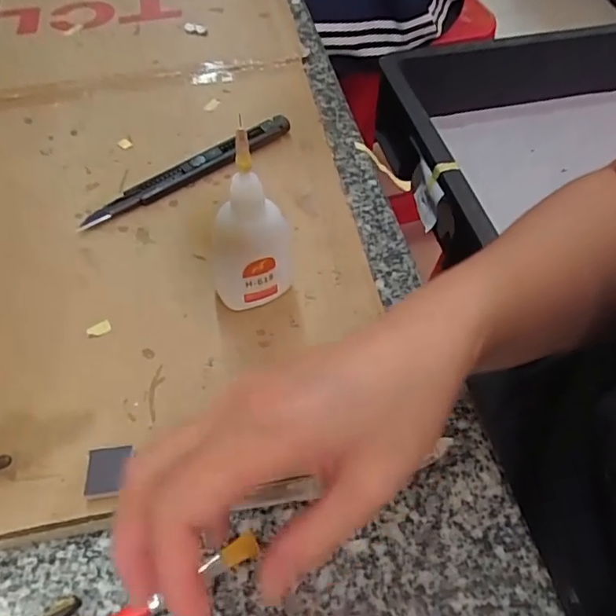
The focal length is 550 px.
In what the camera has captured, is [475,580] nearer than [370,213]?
Yes

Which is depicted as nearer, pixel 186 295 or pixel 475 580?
pixel 475 580

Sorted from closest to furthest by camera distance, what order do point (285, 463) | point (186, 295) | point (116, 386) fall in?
point (285, 463) → point (116, 386) → point (186, 295)

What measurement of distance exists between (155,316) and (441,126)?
0.630m

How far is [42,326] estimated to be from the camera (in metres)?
0.306

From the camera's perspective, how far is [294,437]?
16.4cm

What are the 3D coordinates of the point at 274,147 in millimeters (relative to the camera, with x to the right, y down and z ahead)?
(-24, -114, 393)

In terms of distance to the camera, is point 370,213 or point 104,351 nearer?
point 104,351

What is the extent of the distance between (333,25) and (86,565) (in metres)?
0.775

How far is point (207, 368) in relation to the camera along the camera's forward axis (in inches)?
11.30

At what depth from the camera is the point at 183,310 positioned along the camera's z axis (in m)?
0.310

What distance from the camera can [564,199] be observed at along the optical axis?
0.307 meters

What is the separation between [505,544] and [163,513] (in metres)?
0.159

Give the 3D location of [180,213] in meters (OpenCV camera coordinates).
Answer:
(-0.082, -0.061, 0.356)

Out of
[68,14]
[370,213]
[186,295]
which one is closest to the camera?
[186,295]

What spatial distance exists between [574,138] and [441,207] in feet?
1.415

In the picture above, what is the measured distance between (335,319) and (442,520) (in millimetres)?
116

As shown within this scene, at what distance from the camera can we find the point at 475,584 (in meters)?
0.234

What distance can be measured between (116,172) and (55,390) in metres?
0.171

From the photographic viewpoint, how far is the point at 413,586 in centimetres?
23.4

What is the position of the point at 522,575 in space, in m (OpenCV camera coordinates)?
(0.091, 0.114, 0.235)

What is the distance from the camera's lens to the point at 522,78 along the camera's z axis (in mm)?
780

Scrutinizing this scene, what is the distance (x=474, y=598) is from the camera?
0.757ft
